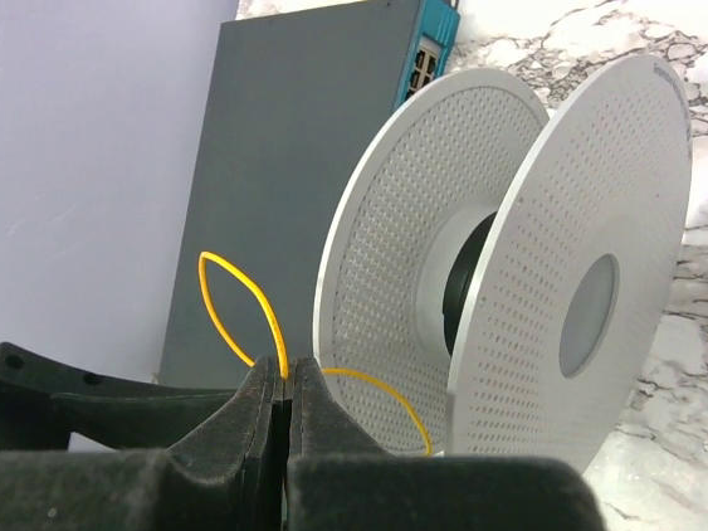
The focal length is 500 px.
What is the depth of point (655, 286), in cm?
24.9
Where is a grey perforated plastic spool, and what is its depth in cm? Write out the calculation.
Position in the image: (448, 154)
Endpoints: (374, 375), (471, 71)
Span in the image = sqrt((471 - 374)^2 + (375 - 71)^2) = 319 px
Physical span ≈ 13.7 cm
Distance = focal length * physical span / span in the image = 500 * 13.7 / 319 = 21.5 cm
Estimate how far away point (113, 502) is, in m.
0.03
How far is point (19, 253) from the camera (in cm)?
58.0
